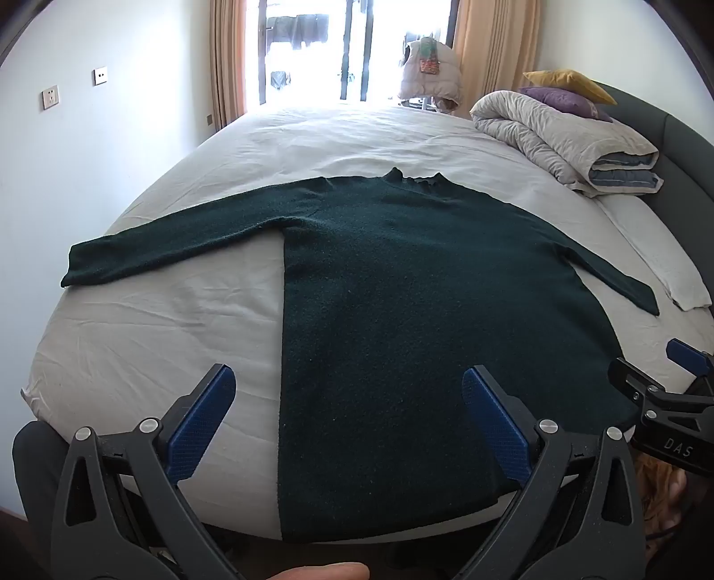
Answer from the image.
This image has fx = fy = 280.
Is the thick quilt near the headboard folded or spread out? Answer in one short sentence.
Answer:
The quilt is folded.
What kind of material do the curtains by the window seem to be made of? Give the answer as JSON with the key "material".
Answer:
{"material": "fabric"}
i need the depth for the dark green sweater seen at (402, 286)
(in centimeters) Tell me briefly.
Answer:
Roughly 35.1 cm.
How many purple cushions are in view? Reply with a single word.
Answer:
One
